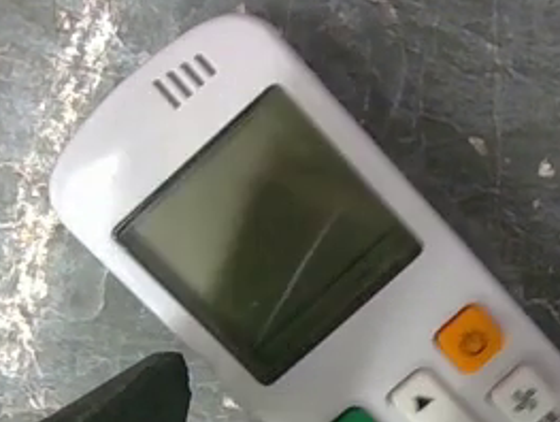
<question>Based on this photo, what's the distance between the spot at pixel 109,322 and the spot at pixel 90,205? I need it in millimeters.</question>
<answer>My estimate is 36 mm.</answer>
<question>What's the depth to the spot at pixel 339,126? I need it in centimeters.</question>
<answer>I'd estimate 13.4 cm.</answer>
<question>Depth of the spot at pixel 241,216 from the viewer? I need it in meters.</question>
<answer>0.138 m or so.</answer>
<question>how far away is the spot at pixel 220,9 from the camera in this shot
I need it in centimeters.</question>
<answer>Estimated at 15.1 cm.</answer>
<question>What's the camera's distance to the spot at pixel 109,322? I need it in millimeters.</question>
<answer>Depth: 169 mm.</answer>
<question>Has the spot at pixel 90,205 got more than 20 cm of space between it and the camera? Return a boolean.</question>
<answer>false</answer>
